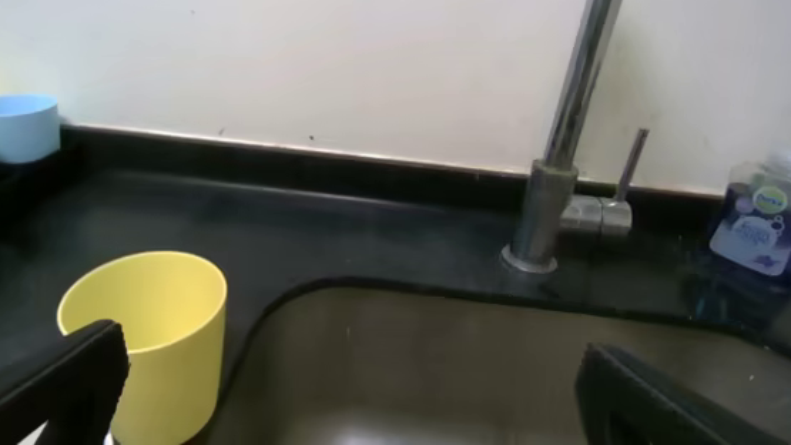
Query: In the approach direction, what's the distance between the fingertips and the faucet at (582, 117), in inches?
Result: roughly 11.5 in
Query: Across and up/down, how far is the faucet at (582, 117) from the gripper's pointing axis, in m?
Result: 0.181 m right, 0.051 m down
